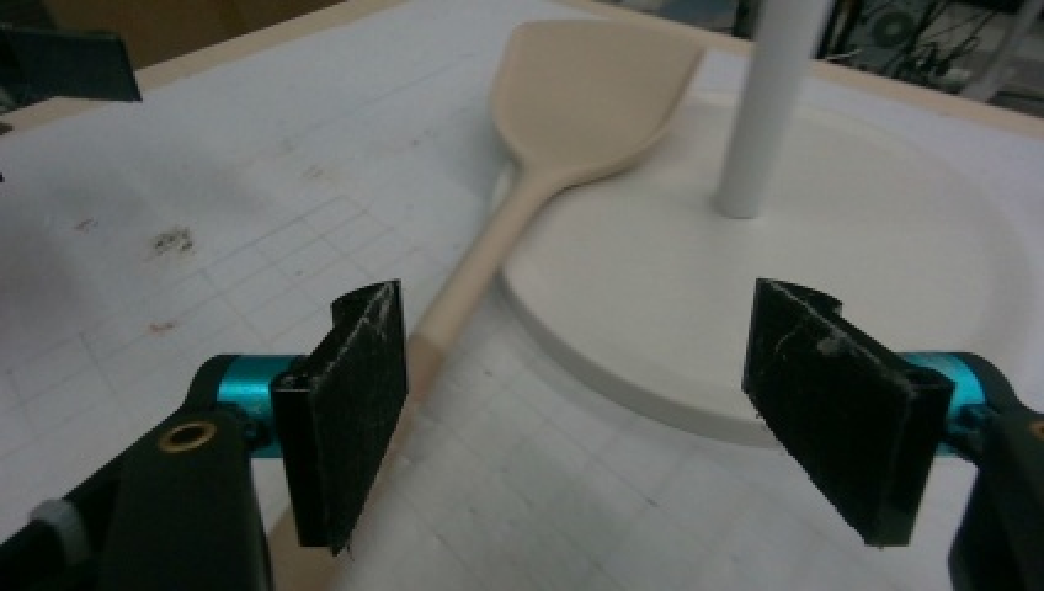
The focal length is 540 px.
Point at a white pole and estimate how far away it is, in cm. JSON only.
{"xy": [781, 28], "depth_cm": 16.8}
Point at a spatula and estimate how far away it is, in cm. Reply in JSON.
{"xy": [597, 75], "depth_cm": 26.0}
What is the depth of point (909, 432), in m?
0.06
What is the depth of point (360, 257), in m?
0.23
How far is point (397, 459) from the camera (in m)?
0.16
